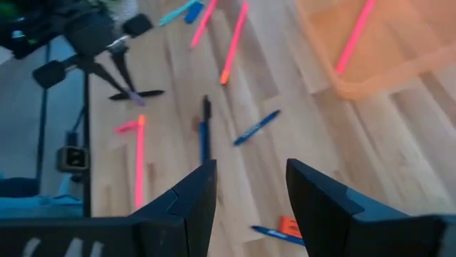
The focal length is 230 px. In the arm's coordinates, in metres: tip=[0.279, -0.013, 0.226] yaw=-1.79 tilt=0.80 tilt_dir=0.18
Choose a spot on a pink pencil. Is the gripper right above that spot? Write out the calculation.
Pink pencil: pixel (349, 49)
Going straight down, the gripper lands at: (304, 199)
Gap right in the picture ~ 0.089 m
Gap up in the picture ~ 0.212 m
Picture right, in the arm's axes = (cos(yaw), sin(yaw)) = (cos(-1.79), sin(-1.79)) = (-0.217, -0.976)
Picture up, in the arm's axes = (-sin(yaw), cos(yaw)) = (0.976, -0.217)
Move = gap right * picture right + gap up * picture up = 0.089 * (-0.217, -0.976) + 0.212 * (0.976, -0.217) = (0.188, -0.133) m
Goal = tip + move = (0.279, -0.013) + (0.188, -0.133) = (0.467, -0.146) m
Length of the move = sqrt(0.188**2 + (-0.133)**2) = 0.230 m
Lined up (within 0.02 m)? 0.230 >= 0.02, so no
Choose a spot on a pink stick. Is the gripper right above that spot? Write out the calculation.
Pink stick: pixel (230, 57)
Going straight down, the gripper lands at: (304, 199)
Gap right in the picture ~ -0.104 m
Gap up in the picture ~ 0.250 m
Picture right, in the arm's axes = (cos(yaw), sin(yaw)) = (cos(-1.79), sin(-1.79)) = (-0.217, -0.976)
Picture up, in the arm's axes = (-sin(yaw), cos(yaw)) = (0.976, -0.217)
Move = gap right * picture right + gap up * picture up = -0.104 * (-0.217, -0.976) + 0.250 * (0.976, -0.217) = (0.267, 0.047) m
Goal = tip + move = (0.279, -0.013) + (0.267, 0.047) = (0.546, 0.034) m
Length of the move = sqrt(0.267**2 + 0.047**2) = 0.271 m
Lined up (within 0.02 m)? 0.271 >= 0.02, so no
